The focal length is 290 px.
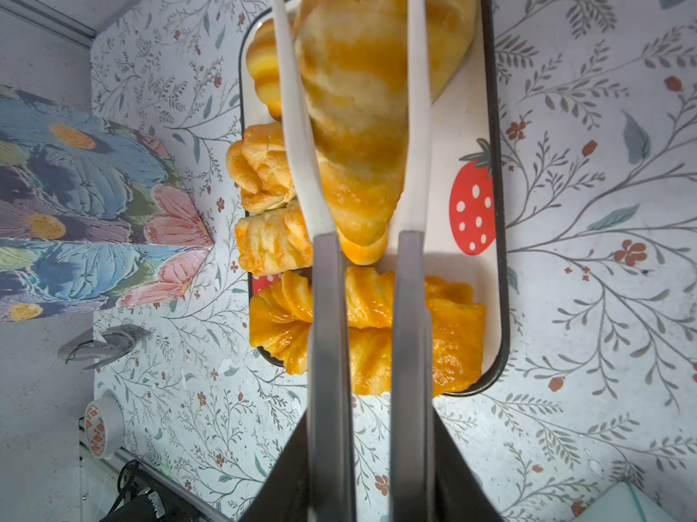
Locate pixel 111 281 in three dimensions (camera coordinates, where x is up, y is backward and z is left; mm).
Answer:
(-20, -336, 252)

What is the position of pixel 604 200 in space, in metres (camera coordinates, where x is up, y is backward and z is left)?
(0.037, -0.176, -0.168)

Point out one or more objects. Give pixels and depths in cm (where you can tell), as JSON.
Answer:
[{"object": "strawberry tray", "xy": [502, 253], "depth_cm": 19.6}, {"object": "croissant", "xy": [360, 114]}, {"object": "braided loaf", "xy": [367, 331], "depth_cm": 24.0}]

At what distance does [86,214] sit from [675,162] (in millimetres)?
465

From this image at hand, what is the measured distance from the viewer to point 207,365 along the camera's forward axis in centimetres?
41.5

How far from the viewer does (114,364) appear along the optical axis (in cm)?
56.6

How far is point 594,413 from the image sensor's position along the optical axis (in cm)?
18.3

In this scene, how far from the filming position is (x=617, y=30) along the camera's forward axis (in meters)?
0.170

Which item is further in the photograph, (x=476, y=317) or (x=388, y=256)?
(x=388, y=256)

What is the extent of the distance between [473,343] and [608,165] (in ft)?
0.459

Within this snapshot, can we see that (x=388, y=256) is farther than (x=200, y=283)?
No

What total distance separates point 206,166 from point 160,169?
0.067 m

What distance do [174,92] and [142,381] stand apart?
431 millimetres

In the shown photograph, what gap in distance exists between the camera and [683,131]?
0.155 m

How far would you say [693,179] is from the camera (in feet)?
0.503

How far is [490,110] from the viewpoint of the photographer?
198 millimetres

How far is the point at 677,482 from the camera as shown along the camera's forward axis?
0.162 metres
